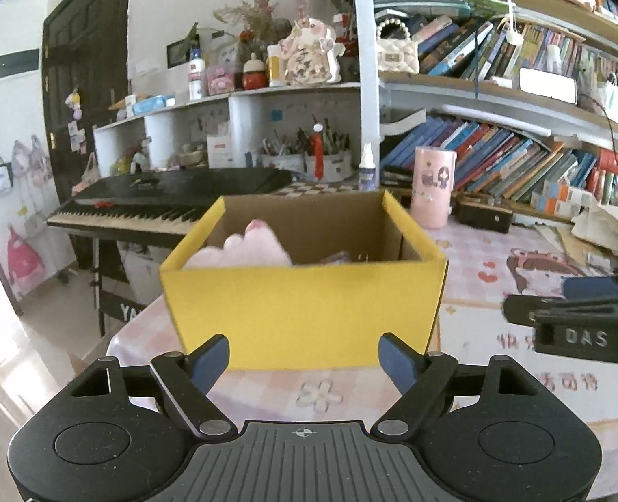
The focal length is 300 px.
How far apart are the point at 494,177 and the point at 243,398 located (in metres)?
0.766

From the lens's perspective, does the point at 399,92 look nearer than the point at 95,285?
Yes

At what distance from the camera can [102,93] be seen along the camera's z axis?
1.231 m

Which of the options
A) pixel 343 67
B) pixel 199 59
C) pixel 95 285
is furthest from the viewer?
pixel 95 285

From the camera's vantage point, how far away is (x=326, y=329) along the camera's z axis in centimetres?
25.2

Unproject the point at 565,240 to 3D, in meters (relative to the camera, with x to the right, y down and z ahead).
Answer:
(0.580, -0.032, 0.506)

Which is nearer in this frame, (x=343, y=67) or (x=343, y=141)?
(x=343, y=67)

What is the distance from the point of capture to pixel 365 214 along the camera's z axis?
423 millimetres

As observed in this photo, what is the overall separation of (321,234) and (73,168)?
207.7 cm

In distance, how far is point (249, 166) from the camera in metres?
0.940

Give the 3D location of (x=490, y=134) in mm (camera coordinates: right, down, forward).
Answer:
(459, -301, 631)

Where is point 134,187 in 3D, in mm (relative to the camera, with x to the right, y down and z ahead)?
(-578, -217, 876)

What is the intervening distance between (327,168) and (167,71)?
2.912 feet

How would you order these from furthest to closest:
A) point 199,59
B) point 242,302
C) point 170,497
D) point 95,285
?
point 95,285 → point 199,59 → point 242,302 → point 170,497

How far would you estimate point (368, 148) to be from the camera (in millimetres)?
567

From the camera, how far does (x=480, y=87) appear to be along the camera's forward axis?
21.15 inches

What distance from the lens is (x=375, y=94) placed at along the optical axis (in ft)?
2.033

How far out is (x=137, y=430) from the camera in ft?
0.164

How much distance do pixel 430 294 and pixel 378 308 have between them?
1.83 inches

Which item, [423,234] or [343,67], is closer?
[423,234]

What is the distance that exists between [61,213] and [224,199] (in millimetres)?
913

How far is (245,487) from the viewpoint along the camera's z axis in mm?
40

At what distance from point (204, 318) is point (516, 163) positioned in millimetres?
792
